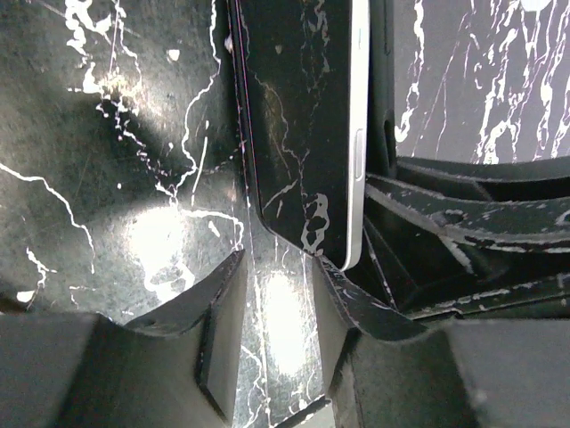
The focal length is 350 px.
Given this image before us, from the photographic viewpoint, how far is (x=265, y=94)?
0.501ft

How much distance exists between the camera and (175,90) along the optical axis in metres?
0.157

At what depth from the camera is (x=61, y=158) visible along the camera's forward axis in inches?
5.60

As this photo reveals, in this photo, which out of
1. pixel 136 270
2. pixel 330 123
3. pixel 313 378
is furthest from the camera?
pixel 313 378

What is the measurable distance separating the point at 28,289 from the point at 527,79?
0.405m

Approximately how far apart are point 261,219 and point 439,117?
0.168m

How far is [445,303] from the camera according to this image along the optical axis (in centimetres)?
10.9

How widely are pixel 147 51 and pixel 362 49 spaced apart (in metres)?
0.093

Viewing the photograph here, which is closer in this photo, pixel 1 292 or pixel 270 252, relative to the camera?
pixel 1 292

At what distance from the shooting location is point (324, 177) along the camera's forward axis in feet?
0.441

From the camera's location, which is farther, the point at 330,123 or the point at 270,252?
the point at 270,252

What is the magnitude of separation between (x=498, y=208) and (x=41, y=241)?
0.175 meters

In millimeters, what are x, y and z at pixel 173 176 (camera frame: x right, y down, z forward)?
(-56, -20, 170)

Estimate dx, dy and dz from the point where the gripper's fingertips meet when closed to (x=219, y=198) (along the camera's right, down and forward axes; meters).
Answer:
(-0.034, -0.030, 0.039)

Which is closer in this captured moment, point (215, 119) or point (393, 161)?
point (393, 161)

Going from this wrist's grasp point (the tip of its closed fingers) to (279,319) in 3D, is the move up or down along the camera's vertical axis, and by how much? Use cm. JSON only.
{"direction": "down", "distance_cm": 5.4}

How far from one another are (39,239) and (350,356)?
142mm

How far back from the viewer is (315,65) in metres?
0.121

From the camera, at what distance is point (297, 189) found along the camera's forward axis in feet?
0.504

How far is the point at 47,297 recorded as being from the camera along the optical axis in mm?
158

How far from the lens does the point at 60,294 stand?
161 mm

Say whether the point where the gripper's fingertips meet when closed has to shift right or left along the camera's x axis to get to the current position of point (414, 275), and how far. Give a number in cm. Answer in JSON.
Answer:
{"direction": "right", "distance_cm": 5.1}

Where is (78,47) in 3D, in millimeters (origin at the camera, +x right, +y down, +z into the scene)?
(-80, -65, 132)

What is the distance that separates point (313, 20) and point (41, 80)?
104 millimetres

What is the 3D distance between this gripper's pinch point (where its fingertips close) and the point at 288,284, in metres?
0.095

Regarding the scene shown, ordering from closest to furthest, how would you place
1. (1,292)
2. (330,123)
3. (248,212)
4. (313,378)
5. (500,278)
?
(500,278) → (330,123) → (1,292) → (248,212) → (313,378)

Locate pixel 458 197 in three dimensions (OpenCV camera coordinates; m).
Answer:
(0.063, -0.007, 0.126)
